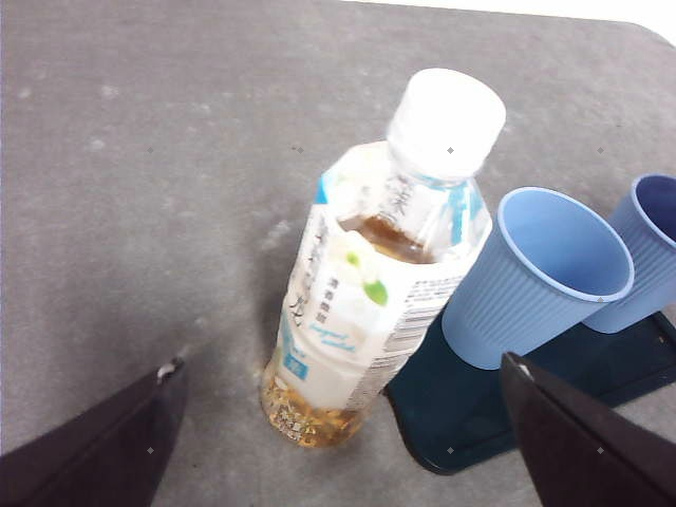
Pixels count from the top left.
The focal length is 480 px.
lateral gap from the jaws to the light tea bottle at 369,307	right 0.7 centimetres
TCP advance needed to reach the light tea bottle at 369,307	4.6 centimetres
